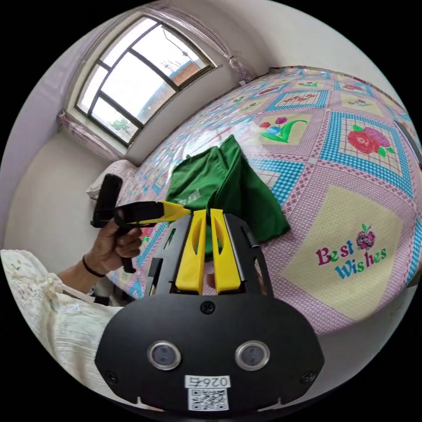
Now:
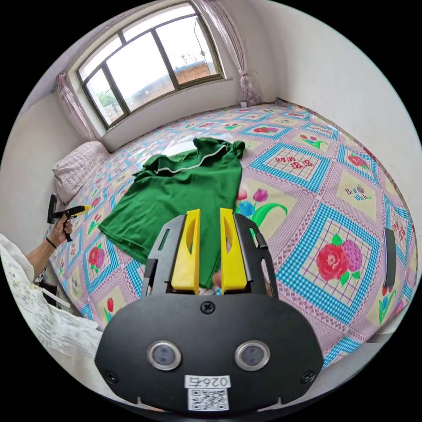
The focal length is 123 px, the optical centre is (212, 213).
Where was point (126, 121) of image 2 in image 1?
[143, 133]
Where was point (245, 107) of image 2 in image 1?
[245, 84]
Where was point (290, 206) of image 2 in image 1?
[307, 118]
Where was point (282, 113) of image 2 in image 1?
[278, 76]
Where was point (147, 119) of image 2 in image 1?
[162, 125]
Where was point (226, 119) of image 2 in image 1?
[232, 97]
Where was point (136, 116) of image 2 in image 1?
[150, 126]
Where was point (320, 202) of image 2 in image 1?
[330, 111]
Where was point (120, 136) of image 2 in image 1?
[142, 148]
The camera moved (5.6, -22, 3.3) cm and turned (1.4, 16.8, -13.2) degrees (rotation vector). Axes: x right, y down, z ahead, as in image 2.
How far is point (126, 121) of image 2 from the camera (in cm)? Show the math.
Match in image 1: (143, 133)
Lens distortion: too large to triangulate
Depth by eye ≈ 151.1 cm
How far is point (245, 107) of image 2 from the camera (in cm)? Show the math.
Match in image 1: (245, 84)
Lens distortion: too large to triangulate
Depth by eye ≈ 130.4 cm
